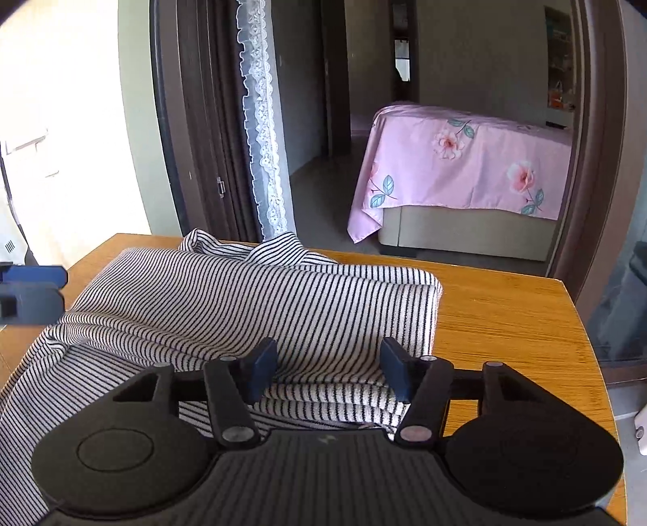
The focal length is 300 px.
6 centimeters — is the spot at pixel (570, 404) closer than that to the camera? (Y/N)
N.
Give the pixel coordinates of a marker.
Not in the image.
